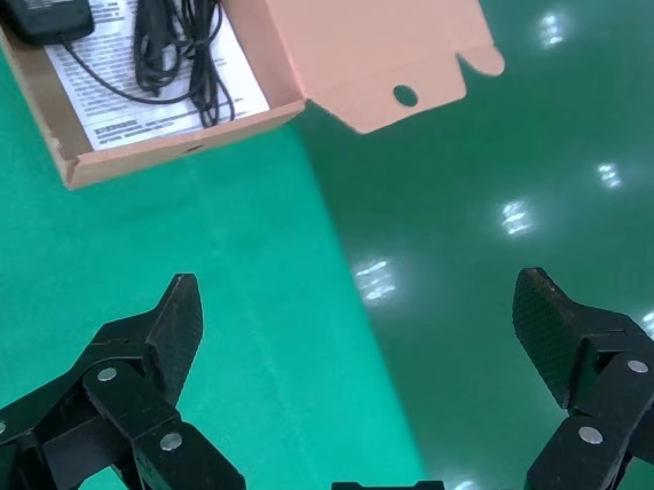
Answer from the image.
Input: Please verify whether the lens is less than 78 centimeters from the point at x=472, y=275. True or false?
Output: True
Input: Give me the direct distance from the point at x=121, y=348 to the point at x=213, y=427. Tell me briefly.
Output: That's roughly 28.3 centimeters.
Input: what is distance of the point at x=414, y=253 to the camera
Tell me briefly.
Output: Around 50.5 centimeters.
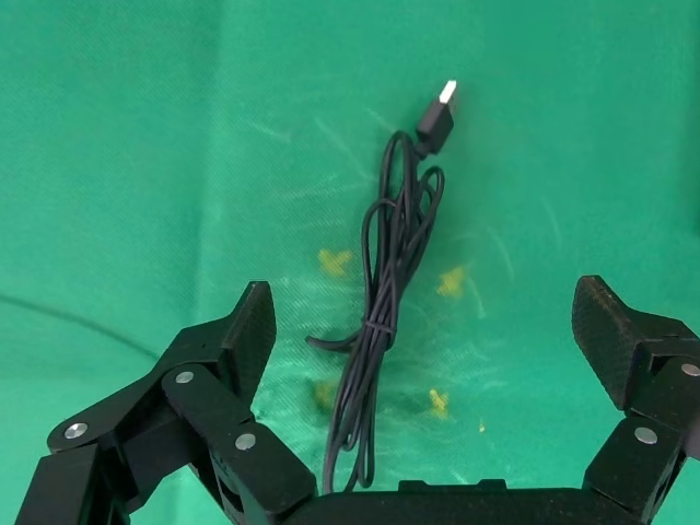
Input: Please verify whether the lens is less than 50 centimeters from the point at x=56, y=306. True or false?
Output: True
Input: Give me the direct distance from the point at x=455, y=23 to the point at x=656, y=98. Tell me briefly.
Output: That's roughly 11.3 centimeters.
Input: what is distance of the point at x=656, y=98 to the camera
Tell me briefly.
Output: Around 23.1 centimeters.
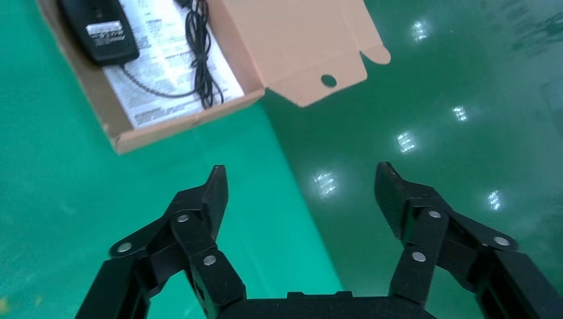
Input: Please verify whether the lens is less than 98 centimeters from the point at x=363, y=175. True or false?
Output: True
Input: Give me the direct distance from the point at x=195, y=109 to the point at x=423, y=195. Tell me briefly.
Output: That's roughly 29.1 centimeters.
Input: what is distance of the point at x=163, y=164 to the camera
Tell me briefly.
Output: Around 32.5 centimeters.
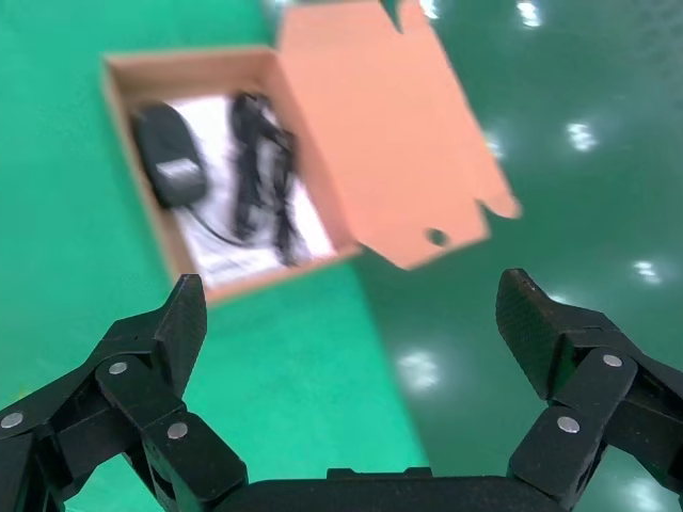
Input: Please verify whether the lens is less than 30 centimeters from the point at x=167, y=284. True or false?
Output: False
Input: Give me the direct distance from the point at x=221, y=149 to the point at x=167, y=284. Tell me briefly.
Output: That's roughly 16.0 centimeters.
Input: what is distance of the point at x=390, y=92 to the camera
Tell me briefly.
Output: Around 56.8 centimeters.
